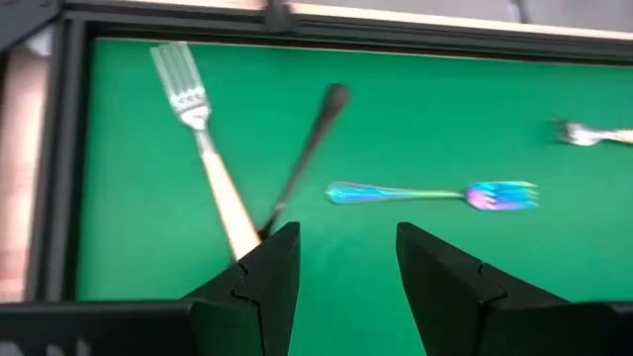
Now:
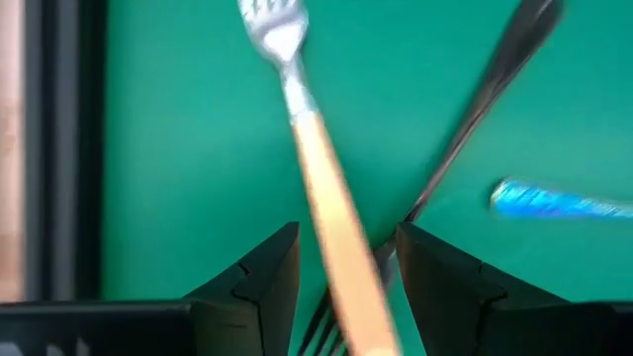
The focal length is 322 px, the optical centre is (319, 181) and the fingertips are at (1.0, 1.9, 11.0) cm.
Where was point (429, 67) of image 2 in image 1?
[283, 126]
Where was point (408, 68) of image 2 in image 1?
[271, 128]
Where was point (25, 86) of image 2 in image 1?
[40, 150]
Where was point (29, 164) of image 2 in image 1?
[37, 201]
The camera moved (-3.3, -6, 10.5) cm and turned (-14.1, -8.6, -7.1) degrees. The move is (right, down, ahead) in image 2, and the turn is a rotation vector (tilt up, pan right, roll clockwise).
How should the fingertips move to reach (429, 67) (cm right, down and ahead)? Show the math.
In image 1: (283, 126)
Lens distortion: small
With the camera's turn undone = (283, 126) rotated by (14.1, 8.6, 7.1) degrees = (343, 38)
Shift in x = 343 - 429 = -86 px
Pixels from centre = 343 - 319 = 24 px
Depth = (focal length * move right - pixels from centre * move ahead) / shift = (322 * (-3.3) - 24 * 10.5) / (-86) = (-1062.6 - 252) / (-86) = -1314.6 / (-86) = 15.3 cm
Right of the camera = (x - centre x) * depth / focal length = (429 - 319) * 15.3 / 322 = 5.2 cm
Down from the camera = (y - centre y) * depth / focal length = (67 - 181) * 15.3 / 322 = -5.4 cm
From the fingertips = (right, down, depth) - fingertips = (5.2, -5.4, 15.3) - (1.0, 1.9, 11.0) = (4.2, -7.3, 4.3) cm
Would the fingertips close on that exact spot? no
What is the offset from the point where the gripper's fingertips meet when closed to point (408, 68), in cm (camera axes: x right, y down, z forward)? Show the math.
In image 1: (271, 128)
Lens distortion: small
With the camera's turn undone = (271, 128) rotated by (14.1, 8.6, 7.1) degrees = (331, 39)
Shift in x = 331 - 408 = -77 px
Pixels from centre = 331 - 319 = 12 px
Depth = (focal length * move right - pixels from centre * move ahead) / shift = (322 * (-3.3) - 12 * 10.5) / (-77) = (-1062.6 - 126) / (-77) = -1188.6 / (-77) = 15.4 cm
Right of the camera = (x - centre x) * depth / focal length = (408 - 319) * 15.4 / 322 = 4.3 cm
Down from the camera = (y - centre y) * depth / focal length = (68 - 181) * 15.4 / 322 = -5.4 cm
From the fingertips = (right, down, depth) - fingertips = (4.3, -5.4, 15.4) - (1.0, 1.9, 11.0) = (3.3, -7.3, 4.4) cm
Would the fingertips close on that exact spot? no
